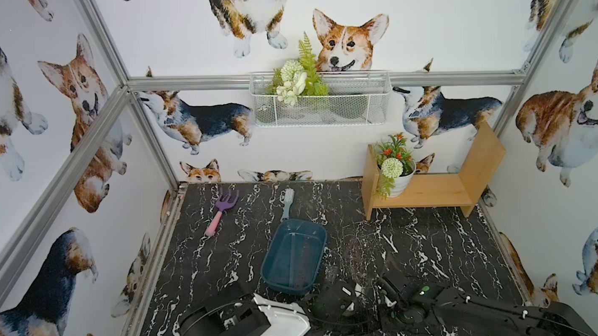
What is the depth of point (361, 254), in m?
1.03
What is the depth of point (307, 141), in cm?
112.5
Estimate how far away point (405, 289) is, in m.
0.70
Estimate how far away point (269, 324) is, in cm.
49.3
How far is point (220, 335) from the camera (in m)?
0.47
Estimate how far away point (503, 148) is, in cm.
94.0
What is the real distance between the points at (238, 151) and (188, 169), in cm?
23.0
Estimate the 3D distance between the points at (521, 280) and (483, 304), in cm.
61.1
